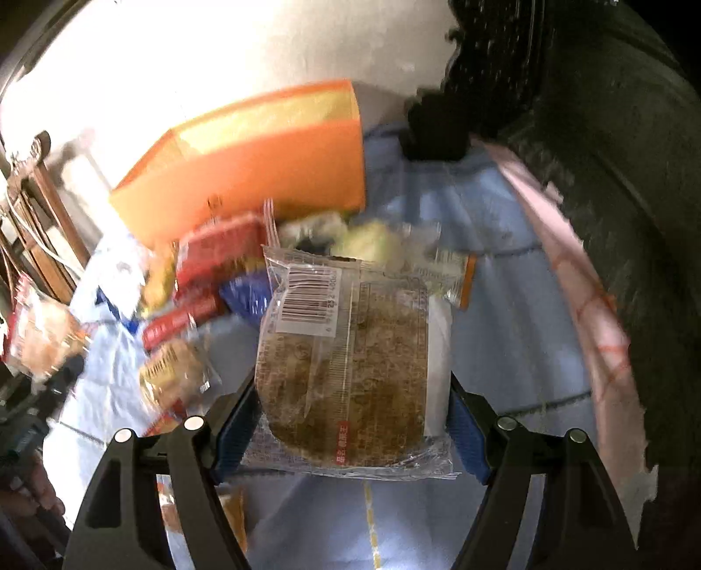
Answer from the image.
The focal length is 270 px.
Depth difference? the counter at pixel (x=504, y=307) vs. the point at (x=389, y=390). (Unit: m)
About 0.135 meters.
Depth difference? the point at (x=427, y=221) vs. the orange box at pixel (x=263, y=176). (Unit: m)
About 0.043 meters.
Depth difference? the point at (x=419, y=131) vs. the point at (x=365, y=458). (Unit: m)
About 0.246 meters.
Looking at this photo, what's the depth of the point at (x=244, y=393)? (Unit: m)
About 0.087 meters.
